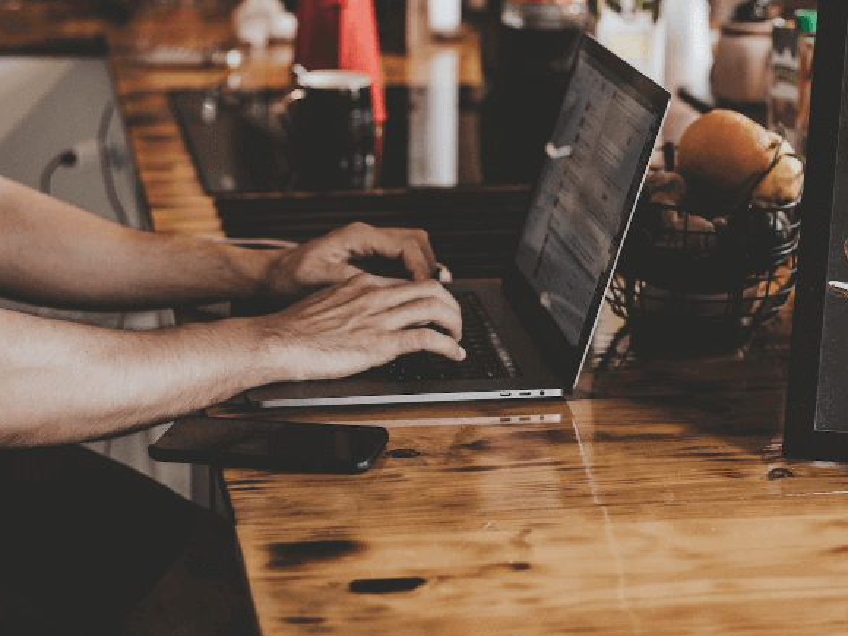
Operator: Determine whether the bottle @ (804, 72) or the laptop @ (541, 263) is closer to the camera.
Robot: The laptop
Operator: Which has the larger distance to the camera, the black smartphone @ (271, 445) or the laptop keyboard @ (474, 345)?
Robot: The laptop keyboard
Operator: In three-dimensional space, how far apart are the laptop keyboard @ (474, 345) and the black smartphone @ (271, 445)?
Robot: 0.216 metres
